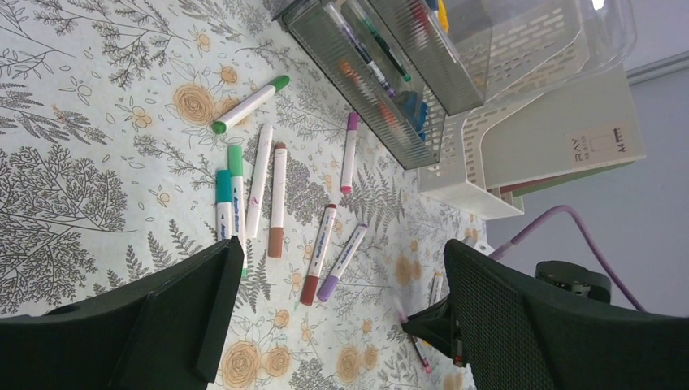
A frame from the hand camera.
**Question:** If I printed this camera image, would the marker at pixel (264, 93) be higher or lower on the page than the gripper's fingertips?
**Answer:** Higher.

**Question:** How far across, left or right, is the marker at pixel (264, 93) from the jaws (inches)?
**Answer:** Left: 3.4in.

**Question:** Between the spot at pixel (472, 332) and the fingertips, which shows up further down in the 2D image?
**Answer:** The spot at pixel (472, 332).

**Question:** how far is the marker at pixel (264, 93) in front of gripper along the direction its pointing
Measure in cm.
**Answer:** 24.4cm.

